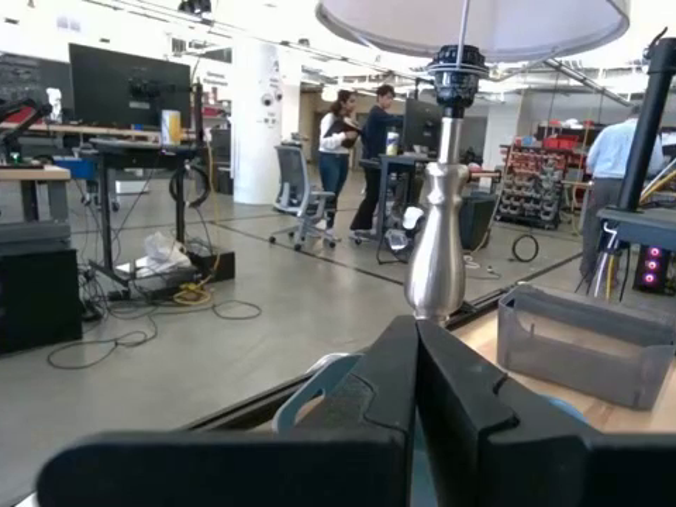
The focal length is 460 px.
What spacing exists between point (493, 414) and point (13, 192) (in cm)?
409.6

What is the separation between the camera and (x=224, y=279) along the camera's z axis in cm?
307.9

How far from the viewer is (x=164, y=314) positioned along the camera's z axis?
2.606 metres

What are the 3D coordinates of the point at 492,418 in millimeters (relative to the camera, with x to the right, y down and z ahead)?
(21, 22, 60)

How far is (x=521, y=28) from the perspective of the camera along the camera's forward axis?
1.127 ft

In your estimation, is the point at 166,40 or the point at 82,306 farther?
the point at 166,40

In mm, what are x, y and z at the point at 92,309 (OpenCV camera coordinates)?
(-1296, 296, 2508)

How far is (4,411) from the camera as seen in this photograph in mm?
1818

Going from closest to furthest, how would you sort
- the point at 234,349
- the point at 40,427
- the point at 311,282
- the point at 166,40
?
the point at 40,427 → the point at 234,349 → the point at 311,282 → the point at 166,40

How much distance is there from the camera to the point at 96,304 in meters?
2.544

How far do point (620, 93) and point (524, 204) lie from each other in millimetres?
1224

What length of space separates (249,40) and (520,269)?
10.349ft

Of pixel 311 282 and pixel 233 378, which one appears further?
pixel 311 282

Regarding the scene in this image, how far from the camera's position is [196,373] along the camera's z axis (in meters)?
2.010

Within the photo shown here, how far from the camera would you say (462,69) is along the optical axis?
36.6 centimetres

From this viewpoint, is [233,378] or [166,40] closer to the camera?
[233,378]

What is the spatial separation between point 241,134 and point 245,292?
82.17 inches

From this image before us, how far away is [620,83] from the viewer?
12.108 ft

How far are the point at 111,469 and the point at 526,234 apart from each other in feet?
12.708

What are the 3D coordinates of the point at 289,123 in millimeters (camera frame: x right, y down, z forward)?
(-479, -1310, 4650)

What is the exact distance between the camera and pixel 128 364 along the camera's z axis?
2.113 m

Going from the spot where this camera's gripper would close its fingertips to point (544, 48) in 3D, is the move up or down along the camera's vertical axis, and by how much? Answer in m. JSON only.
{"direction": "up", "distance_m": 0.186}

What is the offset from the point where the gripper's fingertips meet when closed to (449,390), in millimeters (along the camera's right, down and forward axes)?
(-1, 2, -36)

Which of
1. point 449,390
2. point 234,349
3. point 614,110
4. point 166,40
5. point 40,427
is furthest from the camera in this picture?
point 166,40

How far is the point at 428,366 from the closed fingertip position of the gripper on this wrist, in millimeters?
24

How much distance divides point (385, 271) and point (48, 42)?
375.0 cm

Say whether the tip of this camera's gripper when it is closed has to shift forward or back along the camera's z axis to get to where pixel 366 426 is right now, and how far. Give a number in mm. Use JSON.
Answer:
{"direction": "back", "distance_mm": 50}
